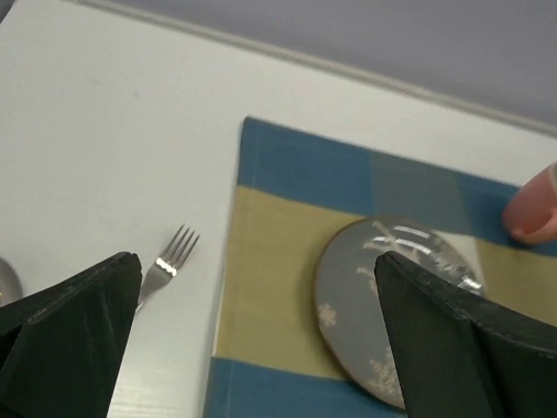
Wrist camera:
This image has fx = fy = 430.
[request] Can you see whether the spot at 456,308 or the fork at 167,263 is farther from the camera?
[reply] The fork at 167,263.
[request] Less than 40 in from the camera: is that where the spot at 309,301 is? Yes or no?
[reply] Yes.
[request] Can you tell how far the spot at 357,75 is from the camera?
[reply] 669 mm.
